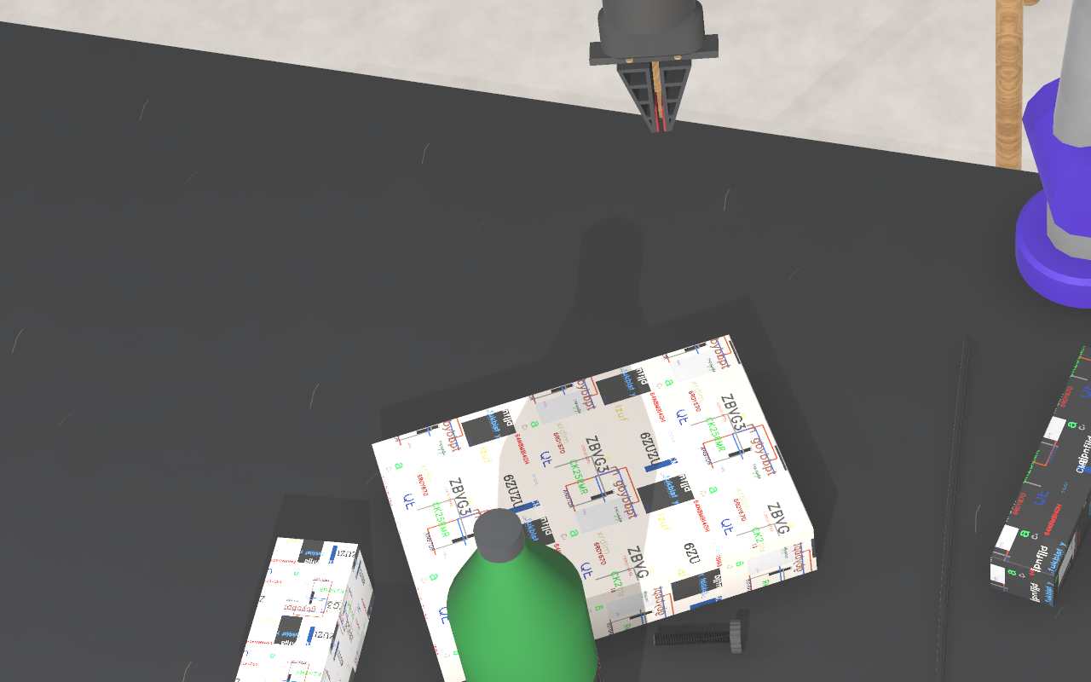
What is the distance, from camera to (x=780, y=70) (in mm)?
3205

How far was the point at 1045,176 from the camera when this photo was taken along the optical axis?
2.005m

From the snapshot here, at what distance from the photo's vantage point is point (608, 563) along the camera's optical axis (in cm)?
192.6

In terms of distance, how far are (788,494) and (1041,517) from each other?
7.10 inches

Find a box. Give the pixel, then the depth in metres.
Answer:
[609, 490], 1.966 metres

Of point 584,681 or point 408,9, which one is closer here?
point 584,681

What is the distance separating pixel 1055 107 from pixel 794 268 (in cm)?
26.2

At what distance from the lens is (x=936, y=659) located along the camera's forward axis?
1906 mm

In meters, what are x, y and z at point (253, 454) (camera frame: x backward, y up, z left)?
(-2.101, -0.089, 0.228)

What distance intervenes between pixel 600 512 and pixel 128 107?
0.663m

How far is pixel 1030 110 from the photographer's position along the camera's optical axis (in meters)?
2.035

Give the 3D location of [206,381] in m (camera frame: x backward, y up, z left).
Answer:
(-2.154, -0.032, 0.271)

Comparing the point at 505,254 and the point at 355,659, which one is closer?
the point at 355,659

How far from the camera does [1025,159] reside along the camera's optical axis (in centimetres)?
306.6

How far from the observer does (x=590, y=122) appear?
7.477ft

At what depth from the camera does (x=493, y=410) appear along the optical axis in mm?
2027

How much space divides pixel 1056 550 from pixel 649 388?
327 millimetres
